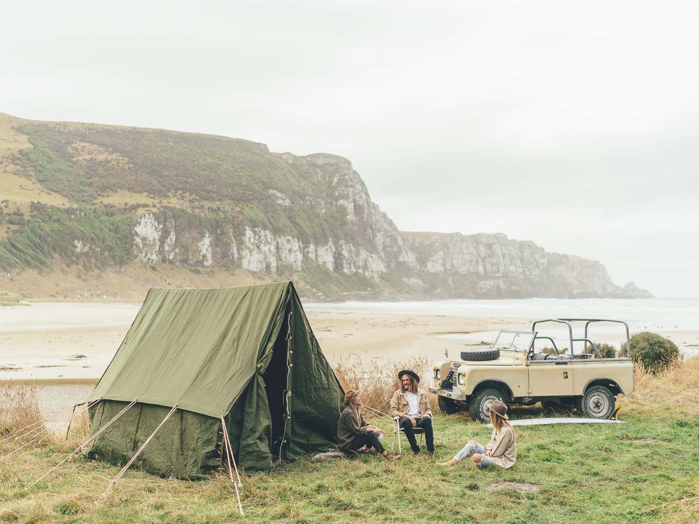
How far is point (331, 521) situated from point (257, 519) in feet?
2.50

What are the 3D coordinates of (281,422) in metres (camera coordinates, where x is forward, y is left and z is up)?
(8.32, 1.02, -2.41)

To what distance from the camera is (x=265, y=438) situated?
7.47 m

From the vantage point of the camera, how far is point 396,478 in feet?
23.3

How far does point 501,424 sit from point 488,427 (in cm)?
230

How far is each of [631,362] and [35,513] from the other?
10.0 meters

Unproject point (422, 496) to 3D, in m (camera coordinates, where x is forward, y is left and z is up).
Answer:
(6.39, -0.84, -2.69)

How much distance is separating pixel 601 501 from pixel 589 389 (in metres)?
4.89

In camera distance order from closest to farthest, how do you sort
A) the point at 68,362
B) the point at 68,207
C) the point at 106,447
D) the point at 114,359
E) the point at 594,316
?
the point at 106,447 → the point at 114,359 → the point at 68,362 → the point at 594,316 → the point at 68,207

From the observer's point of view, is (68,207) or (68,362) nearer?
(68,362)

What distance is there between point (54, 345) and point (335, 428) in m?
19.4

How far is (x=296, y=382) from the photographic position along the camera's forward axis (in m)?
8.46

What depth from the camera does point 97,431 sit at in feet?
27.8

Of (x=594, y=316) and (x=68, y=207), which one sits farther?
(x=68, y=207)

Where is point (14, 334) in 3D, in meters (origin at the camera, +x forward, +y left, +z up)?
(26.27, 15.93, -3.44)

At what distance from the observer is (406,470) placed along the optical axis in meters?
7.36

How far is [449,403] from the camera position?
37.3 feet

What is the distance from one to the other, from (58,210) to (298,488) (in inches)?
3161

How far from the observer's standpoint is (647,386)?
45.4 feet

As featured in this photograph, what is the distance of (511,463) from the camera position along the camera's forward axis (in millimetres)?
7445

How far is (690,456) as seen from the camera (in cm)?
773

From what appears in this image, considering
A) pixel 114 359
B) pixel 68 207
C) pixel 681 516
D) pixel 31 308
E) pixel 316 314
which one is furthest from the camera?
pixel 68 207

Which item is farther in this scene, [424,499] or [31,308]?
[31,308]
